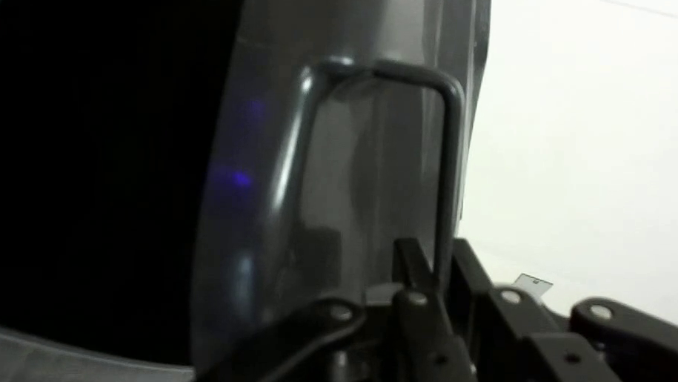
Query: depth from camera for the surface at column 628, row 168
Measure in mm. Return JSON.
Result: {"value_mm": 1205}
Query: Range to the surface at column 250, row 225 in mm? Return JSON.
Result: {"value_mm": 125}
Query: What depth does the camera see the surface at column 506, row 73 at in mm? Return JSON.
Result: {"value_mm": 1108}
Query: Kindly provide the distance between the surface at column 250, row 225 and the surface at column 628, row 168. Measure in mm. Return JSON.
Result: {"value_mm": 1265}
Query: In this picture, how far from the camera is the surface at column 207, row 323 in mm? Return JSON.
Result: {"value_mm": 117}
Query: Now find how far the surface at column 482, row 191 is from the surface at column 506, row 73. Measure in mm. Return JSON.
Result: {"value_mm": 597}
